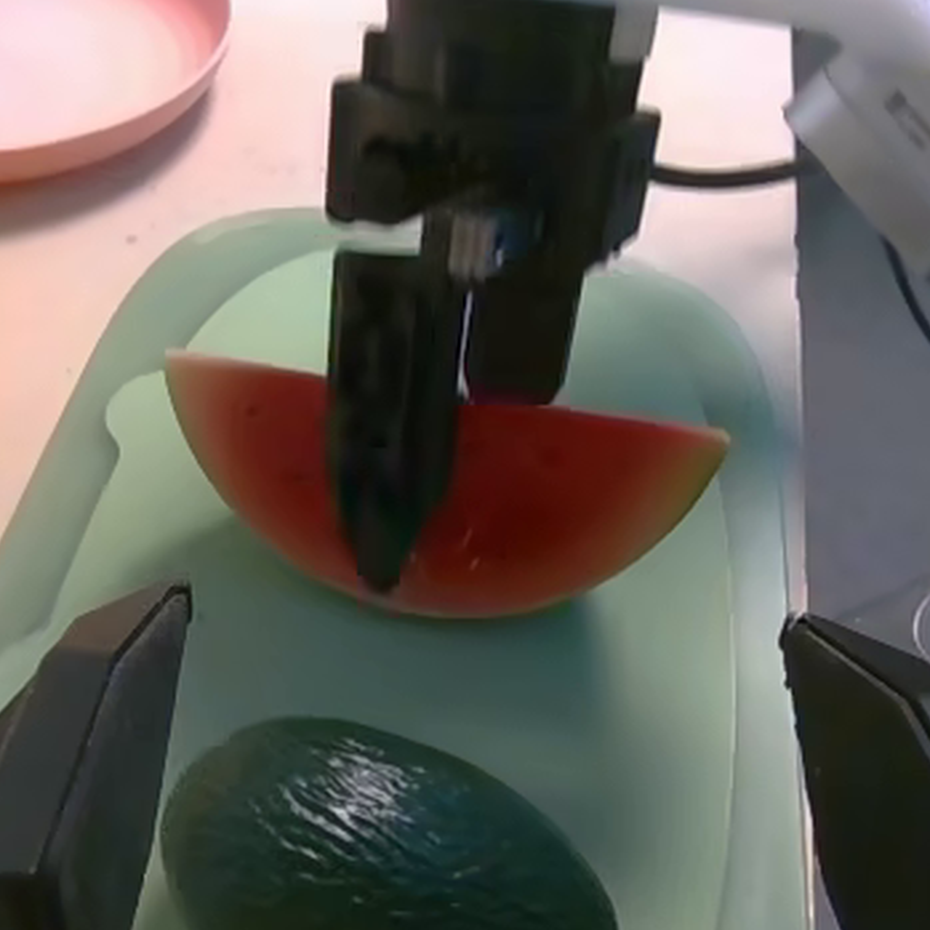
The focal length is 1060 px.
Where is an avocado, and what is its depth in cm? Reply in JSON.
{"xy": [361, 875], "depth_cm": 16.2}
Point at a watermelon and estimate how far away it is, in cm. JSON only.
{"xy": [563, 494], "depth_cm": 20.9}
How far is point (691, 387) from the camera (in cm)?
31.7
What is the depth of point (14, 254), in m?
0.347
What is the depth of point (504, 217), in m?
0.191
